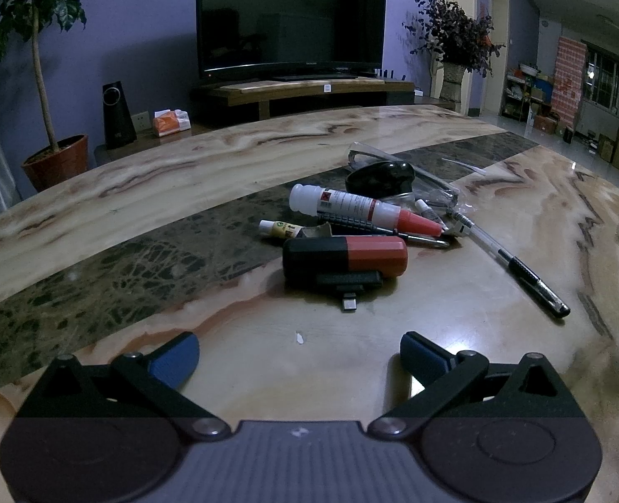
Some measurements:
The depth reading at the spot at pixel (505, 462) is 37 millimetres.
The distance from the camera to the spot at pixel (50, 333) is 149 millimetres.
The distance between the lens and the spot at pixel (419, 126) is 580 millimetres.
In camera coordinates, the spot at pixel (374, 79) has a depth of 1393 millimetres.
